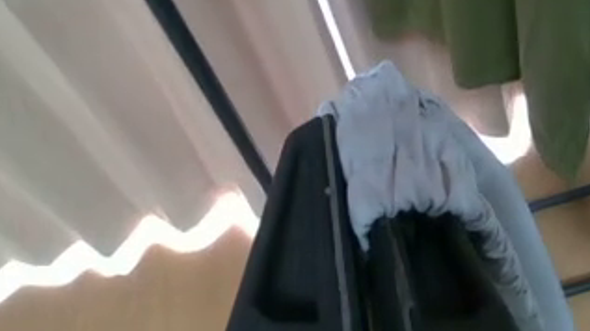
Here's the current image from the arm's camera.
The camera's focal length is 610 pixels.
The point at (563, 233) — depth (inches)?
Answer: 41.2 inches
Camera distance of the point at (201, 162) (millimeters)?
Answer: 1158 millimeters
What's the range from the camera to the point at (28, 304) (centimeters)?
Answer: 135.4 centimeters
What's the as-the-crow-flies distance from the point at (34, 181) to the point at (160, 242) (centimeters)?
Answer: 30.7 centimeters
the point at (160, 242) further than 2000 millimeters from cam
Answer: no
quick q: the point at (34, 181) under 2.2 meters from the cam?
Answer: yes
